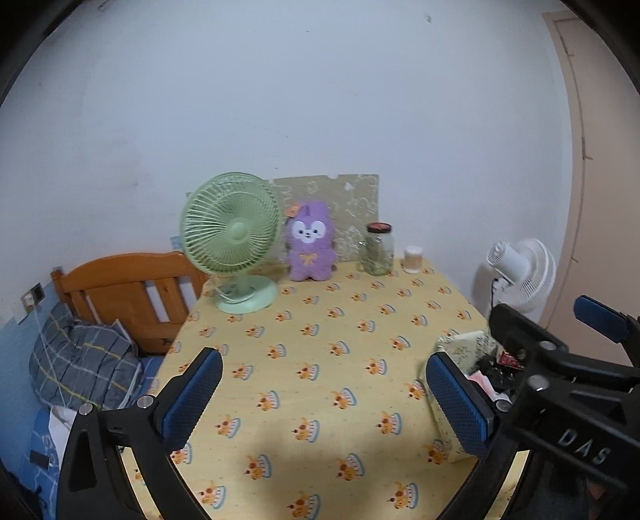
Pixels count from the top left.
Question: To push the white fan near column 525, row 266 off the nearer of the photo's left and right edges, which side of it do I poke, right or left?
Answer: Left.

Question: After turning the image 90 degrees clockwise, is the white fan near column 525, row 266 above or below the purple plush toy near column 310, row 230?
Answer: Below.

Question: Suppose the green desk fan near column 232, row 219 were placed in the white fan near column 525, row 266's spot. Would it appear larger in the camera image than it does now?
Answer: No.

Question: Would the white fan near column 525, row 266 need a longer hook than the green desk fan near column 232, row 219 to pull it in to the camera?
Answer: Yes.

